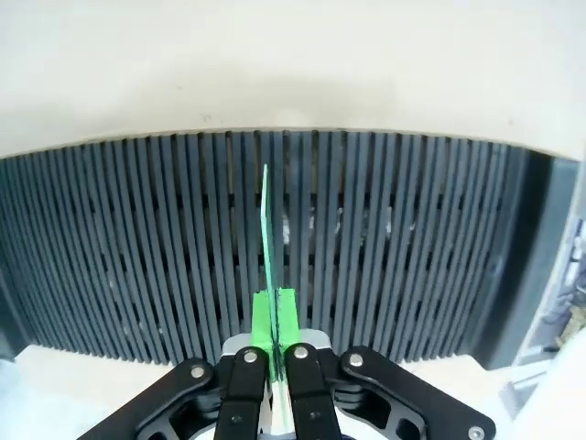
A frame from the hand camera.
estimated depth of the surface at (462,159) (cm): 17.7
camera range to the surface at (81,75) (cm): 17.0
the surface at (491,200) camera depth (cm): 18.8
